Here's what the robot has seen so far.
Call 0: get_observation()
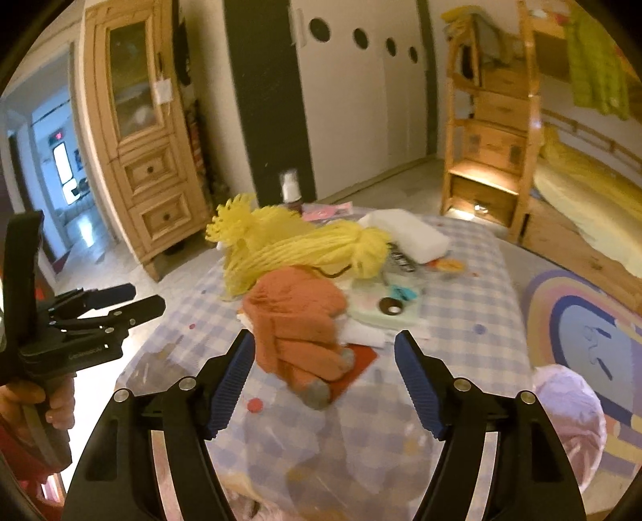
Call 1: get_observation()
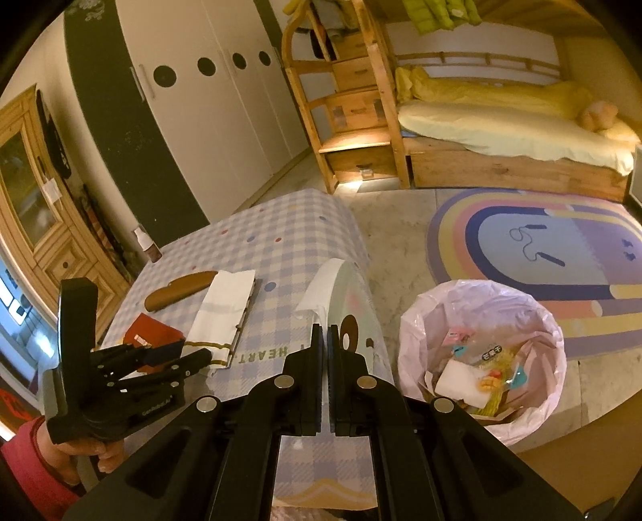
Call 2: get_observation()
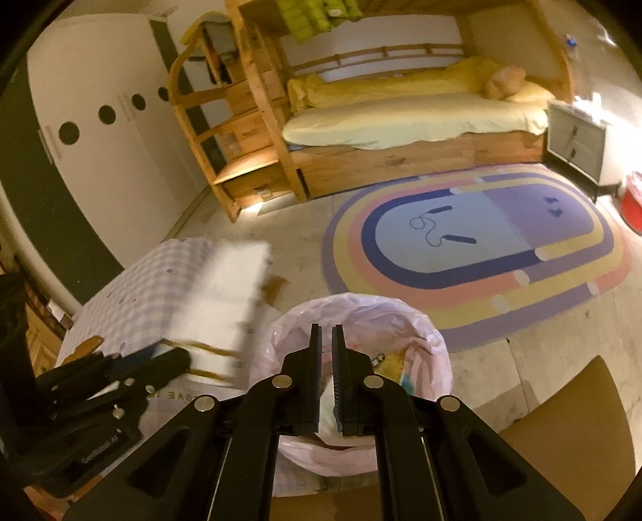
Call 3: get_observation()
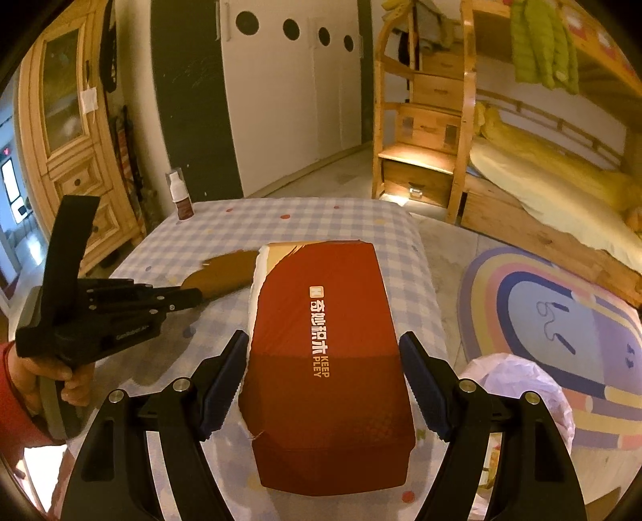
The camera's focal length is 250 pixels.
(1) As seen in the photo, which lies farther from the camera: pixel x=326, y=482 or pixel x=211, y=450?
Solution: Pixel x=211, y=450.
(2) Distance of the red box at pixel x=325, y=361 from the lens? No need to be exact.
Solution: It's roughly 106 millimetres from the lens.
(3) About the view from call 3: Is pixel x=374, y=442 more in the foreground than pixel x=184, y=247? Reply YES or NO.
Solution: YES
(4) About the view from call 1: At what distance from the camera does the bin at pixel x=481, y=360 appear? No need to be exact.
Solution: About 368 millimetres from the camera.
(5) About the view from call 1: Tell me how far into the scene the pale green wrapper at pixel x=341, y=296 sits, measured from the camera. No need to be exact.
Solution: It's about 145 millimetres away.
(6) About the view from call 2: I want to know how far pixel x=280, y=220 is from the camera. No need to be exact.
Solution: It's about 1232 millimetres away.
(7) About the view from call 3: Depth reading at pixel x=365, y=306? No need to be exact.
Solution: About 126 millimetres from the camera.
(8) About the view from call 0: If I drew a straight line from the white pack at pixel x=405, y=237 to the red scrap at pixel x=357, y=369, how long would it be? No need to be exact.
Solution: Around 183 millimetres.
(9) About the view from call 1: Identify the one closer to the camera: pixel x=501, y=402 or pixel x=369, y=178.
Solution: pixel x=501, y=402
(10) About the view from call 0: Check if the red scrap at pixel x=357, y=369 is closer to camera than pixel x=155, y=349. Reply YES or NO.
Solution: YES
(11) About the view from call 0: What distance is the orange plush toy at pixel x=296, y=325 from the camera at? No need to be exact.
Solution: 205 millimetres from the camera.
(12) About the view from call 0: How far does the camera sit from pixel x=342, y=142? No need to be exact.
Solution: I'd estimate 1373 millimetres.
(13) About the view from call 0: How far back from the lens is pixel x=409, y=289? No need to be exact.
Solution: 257 millimetres or so.
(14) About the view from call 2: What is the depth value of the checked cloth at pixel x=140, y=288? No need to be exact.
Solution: The camera is 338 millimetres from the checked cloth at pixel x=140, y=288.
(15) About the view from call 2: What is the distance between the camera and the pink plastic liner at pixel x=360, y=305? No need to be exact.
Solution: The pink plastic liner at pixel x=360, y=305 sits about 390 millimetres away.
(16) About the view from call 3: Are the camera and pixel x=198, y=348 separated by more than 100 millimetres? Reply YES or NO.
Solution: YES
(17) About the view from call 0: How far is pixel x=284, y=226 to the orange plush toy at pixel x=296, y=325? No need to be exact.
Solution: The distance is about 132 millimetres.
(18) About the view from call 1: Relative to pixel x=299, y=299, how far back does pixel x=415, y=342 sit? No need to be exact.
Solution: Pixel x=415, y=342 sits 78 millimetres further back.
